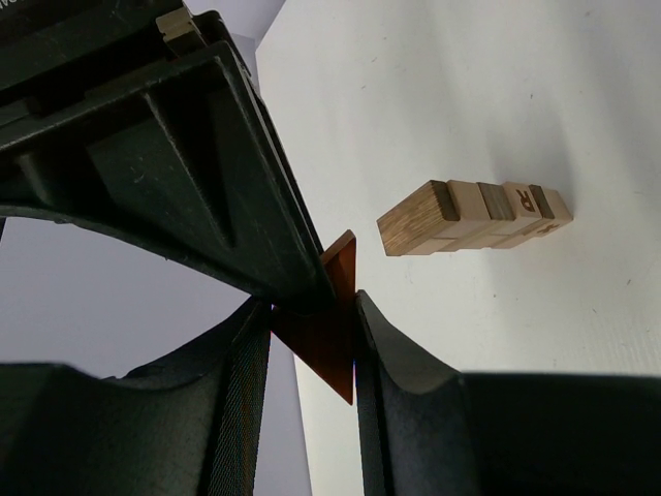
the spot at pixel column 260, row 211 compared to the wood block tower at column 475, row 217, nearer - the spot at pixel column 260, row 211
the spot at pixel column 133, row 364 compared to the spot at pixel column 168, row 28, nearer - the spot at pixel column 168, row 28
the spot at pixel column 109, row 329 compared to the spot at pixel column 228, row 175, nearer - the spot at pixel column 228, row 175
the spot at pixel column 31, row 81 compared to the spot at pixel column 295, row 21, nearer - the spot at pixel column 31, row 81
